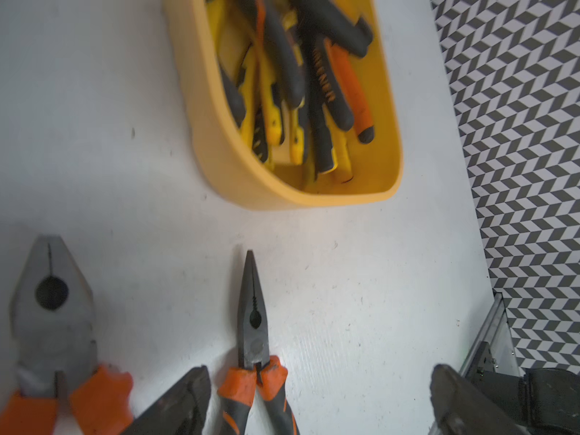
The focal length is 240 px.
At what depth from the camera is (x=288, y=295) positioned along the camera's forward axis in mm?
200

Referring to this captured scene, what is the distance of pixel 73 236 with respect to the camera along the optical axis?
12.6 centimetres

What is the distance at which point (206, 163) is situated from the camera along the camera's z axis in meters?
0.15

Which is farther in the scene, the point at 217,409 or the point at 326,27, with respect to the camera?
the point at 326,27

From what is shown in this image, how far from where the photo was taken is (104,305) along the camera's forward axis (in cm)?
12.6

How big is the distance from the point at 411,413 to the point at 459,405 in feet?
0.94

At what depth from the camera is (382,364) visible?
0.861 feet

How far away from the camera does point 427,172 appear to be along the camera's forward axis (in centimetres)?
43.9

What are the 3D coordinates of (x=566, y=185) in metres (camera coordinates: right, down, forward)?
(0.557, -0.062, 0.462)

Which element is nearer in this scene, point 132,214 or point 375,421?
point 132,214

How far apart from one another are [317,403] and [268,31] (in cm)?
26.2

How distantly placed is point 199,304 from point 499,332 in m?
0.65

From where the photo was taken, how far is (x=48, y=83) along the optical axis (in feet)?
0.44

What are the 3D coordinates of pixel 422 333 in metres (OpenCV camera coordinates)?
(0.191, 0.157, 0.333)

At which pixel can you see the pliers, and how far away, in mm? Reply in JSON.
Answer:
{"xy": [252, 331], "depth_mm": 163}

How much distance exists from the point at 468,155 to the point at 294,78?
1.981 feet

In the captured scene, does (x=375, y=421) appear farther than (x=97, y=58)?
Yes

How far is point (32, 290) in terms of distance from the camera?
112mm
